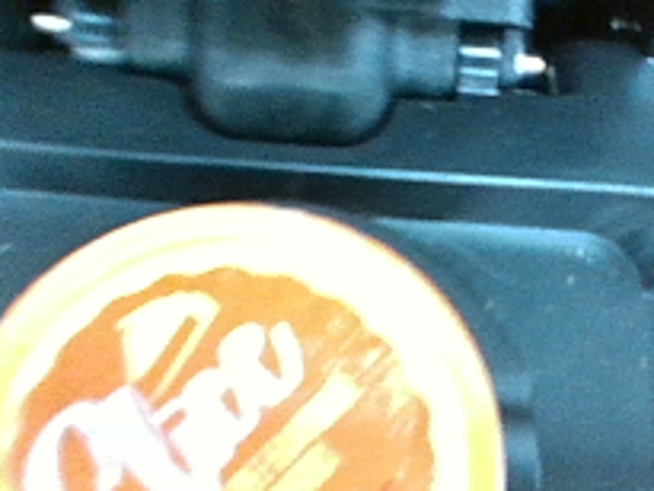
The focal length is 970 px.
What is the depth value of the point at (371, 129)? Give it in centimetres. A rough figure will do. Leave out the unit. 11
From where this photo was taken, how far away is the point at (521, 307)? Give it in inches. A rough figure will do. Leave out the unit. 5
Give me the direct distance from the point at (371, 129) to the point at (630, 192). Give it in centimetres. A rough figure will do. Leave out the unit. 3
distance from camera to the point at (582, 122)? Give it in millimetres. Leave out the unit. 112
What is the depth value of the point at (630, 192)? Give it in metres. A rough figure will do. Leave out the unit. 0.11
